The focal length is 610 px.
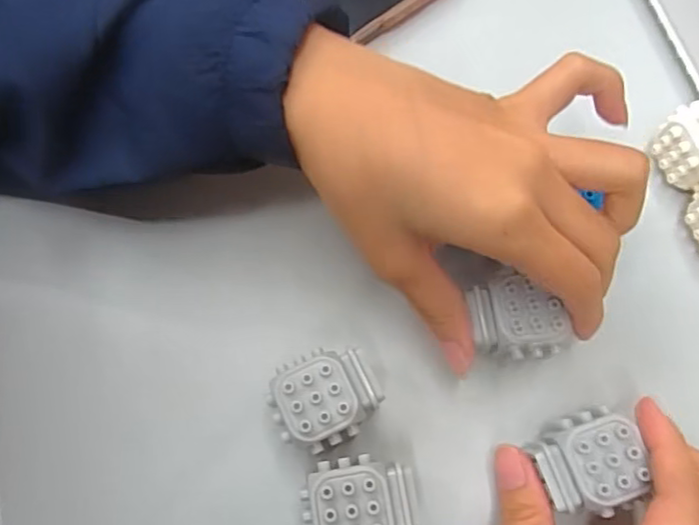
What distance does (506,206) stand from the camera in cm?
20.0

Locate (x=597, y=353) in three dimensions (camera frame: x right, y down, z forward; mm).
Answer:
(113, 41, 280)

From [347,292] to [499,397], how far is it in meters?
0.08

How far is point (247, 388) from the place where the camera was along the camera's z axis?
27.4cm

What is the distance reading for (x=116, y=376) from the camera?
276mm

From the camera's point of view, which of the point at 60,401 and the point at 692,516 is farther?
the point at 60,401

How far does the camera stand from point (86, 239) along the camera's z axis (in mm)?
291

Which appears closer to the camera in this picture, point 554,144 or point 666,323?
point 554,144

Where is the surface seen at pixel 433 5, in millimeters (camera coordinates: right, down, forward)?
(46, -139, 329)

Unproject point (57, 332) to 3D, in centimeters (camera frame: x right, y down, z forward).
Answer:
(-13.5, 3.2, 28.1)

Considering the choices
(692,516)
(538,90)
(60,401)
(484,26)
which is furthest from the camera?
(484,26)

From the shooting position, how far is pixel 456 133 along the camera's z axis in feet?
0.69

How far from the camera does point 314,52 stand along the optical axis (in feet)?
0.73

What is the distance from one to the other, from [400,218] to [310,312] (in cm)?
8.9

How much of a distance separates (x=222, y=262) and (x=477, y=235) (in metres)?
0.13

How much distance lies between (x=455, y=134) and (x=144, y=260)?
0.16 metres

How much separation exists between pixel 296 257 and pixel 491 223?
11.5 centimetres

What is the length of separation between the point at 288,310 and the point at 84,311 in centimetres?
9.5

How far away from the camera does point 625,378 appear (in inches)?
10.82

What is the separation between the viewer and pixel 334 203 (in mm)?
222

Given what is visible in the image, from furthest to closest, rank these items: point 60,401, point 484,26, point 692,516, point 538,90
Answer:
point 484,26
point 60,401
point 538,90
point 692,516

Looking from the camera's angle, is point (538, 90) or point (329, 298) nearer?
point (538, 90)

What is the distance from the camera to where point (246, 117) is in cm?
21.6
